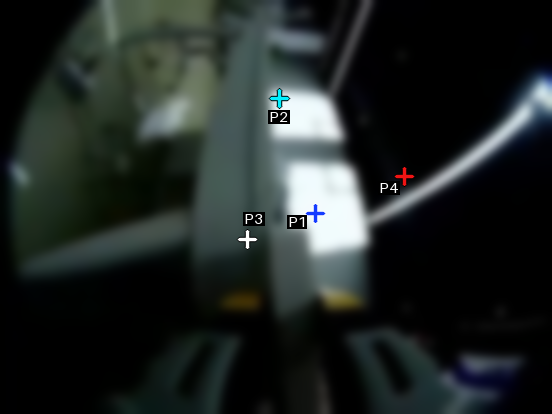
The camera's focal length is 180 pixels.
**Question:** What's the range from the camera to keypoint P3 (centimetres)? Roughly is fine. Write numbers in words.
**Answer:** fifteen centimetres

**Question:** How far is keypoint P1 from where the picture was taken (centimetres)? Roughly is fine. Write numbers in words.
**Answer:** three hundred twenty-five centimetres

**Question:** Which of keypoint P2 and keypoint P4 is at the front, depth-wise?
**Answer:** keypoint P4

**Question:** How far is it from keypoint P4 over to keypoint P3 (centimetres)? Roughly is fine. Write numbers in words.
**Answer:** two hundred eighty-eight centimetres

